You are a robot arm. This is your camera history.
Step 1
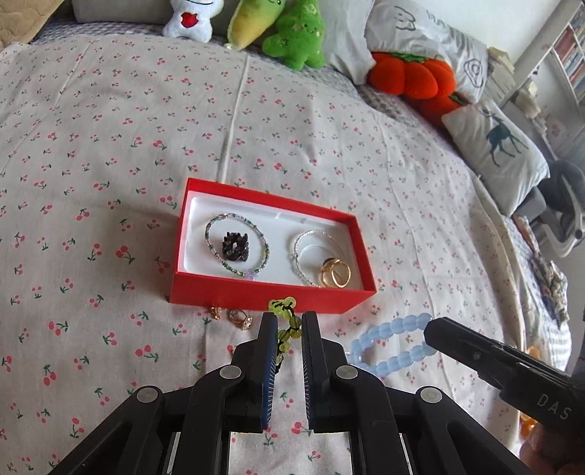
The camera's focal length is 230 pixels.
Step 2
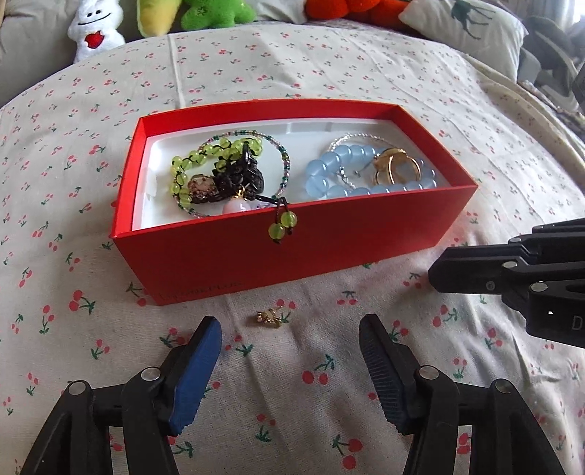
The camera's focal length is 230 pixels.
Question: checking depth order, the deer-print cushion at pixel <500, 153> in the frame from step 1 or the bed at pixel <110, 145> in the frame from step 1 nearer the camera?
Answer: The bed is closer to the camera.

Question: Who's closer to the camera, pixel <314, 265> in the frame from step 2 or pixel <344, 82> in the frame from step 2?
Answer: Looks like pixel <314, 265> in the frame from step 2.

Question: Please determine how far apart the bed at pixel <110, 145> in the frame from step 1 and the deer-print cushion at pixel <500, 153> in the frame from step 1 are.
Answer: approx 0.984 m

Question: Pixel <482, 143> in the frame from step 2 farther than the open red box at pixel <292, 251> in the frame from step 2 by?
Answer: 0.136 m behind.

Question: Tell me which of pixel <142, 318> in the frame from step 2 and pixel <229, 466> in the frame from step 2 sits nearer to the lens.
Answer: Closer: pixel <229, 466> in the frame from step 2

